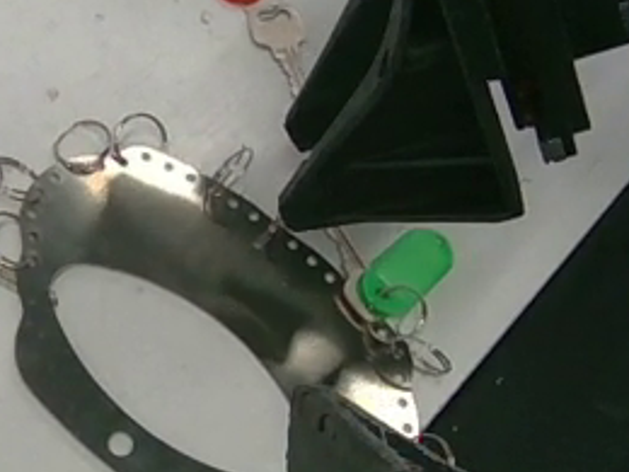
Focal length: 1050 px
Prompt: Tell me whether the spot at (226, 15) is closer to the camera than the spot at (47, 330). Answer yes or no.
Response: no

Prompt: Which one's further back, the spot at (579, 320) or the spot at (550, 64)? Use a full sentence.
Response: When the spot at (579, 320) and the spot at (550, 64) are compared by camera distance, the farther is the spot at (579, 320).

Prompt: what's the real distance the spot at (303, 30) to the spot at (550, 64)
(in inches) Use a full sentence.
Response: Measured point to point, the spot at (303, 30) and the spot at (550, 64) are 6.3in apart.

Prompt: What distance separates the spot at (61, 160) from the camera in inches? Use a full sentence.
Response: Looking through the camera, the spot at (61, 160) is about 15.7in away.

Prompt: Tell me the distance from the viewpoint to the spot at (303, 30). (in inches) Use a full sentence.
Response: In camera coordinates, the spot at (303, 30) has a depth of 18.3in.

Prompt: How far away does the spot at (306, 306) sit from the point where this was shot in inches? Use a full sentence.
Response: By my estimate, the spot at (306, 306) is 16.2in from the camera.

